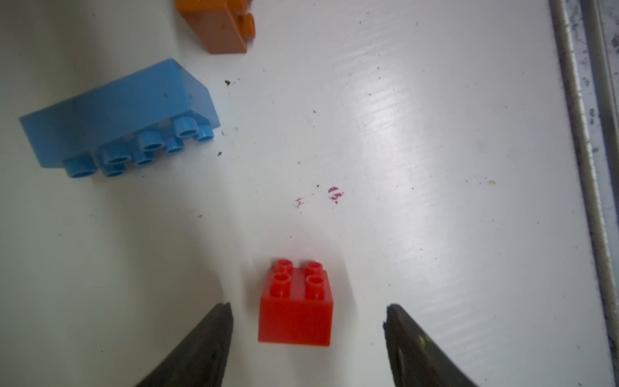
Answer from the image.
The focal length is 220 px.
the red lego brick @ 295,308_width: 31 millimetres
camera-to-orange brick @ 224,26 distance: 90 millimetres
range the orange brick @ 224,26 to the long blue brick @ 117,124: 56 millimetres
